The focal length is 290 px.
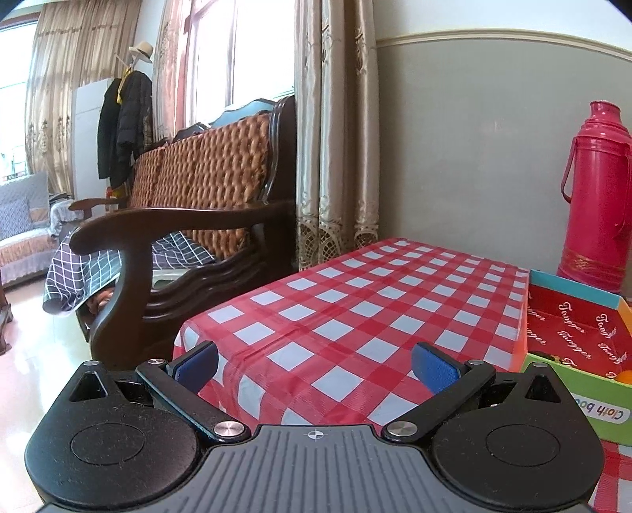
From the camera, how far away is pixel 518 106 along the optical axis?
445mm

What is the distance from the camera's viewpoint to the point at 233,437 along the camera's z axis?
5.8 centimetres

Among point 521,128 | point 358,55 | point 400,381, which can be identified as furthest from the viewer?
point 358,55

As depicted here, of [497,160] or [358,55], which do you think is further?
[358,55]

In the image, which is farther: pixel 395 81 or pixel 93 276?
pixel 93 276

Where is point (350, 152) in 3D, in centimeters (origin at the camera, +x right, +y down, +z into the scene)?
(8.4, -29.0, 66.3)

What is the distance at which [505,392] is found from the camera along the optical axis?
0.078m

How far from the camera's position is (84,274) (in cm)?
70.2

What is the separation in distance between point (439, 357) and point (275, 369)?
6.55 inches

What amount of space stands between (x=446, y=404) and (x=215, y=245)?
911mm

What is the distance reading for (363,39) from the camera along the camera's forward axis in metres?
0.547

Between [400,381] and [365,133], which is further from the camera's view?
[365,133]

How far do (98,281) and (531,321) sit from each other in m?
0.927

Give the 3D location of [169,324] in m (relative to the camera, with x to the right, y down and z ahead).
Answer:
(-0.322, 0.114, 0.590)

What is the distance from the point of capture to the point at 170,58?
1.326 m

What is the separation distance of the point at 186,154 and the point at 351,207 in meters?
0.861

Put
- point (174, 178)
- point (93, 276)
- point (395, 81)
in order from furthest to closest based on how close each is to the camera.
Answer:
point (174, 178) > point (93, 276) > point (395, 81)

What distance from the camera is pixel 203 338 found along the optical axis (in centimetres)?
29.1

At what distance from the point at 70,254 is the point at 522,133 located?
1300 millimetres

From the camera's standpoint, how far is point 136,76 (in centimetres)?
149.7

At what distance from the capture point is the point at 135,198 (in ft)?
5.320

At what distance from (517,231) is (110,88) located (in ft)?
8.403

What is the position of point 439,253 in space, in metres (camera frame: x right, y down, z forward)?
(0.257, -0.040, 0.578)
